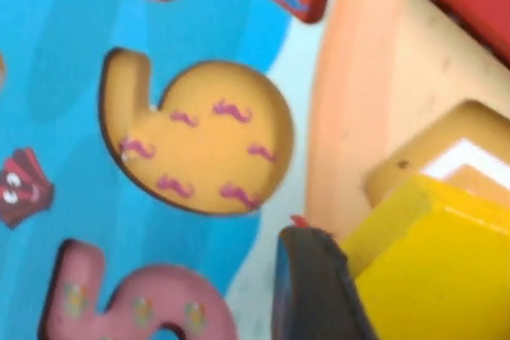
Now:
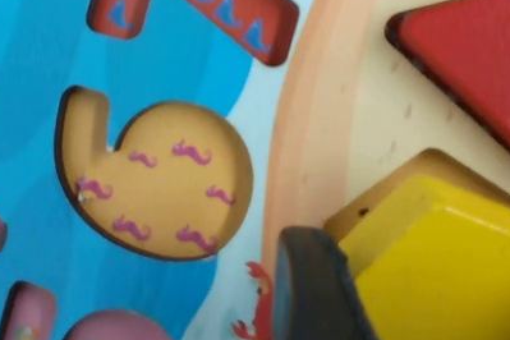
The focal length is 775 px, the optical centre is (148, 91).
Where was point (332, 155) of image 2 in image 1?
[372, 108]
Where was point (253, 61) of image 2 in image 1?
[291, 19]
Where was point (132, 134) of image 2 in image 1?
[173, 94]
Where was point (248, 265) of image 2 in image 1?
[292, 218]
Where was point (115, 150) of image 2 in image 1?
[157, 110]
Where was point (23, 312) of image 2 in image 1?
[72, 269]
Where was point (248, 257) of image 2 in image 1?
[291, 211]
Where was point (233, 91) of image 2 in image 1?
[272, 49]
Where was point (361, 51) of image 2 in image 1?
[398, 7]
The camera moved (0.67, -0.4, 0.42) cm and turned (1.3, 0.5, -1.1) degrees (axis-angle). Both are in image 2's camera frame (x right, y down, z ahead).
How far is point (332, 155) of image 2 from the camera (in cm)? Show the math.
In image 1: (372, 108)
Lens distortion: small
Corrected for the turn = (372, 108) rotated by (-1.3, -0.5, 1.1) degrees = (364, 130)
Disparity in x = 364 - 332 = 32 px
Pixels from centre = 364 - 148 = 216 px
Depth = (focal length × move right - pixels from centre × move ahead) / disparity = (775 × 0.67 - 216 × 0.42) / 32 = (519.25 - 90.72) / 32 = 428.53 / 32 = 13.4 cm
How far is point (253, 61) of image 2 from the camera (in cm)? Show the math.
In image 1: (291, 19)
Lens distortion: small
Corrected for the turn = (291, 19) rotated by (-1.3, -0.5, 1.1) degrees = (285, 39)
Disparity in x = 285 - 253 = 32 px
Pixels from centre = 285 - 148 = 137 px
Depth = (focal length × move right - pixels from centre × move ahead) / disparity = (775 × 0.67 - 137 × 0.42) / 32 = (519.25 - 57.54) / 32 = 461.71 / 32 = 14.4 cm
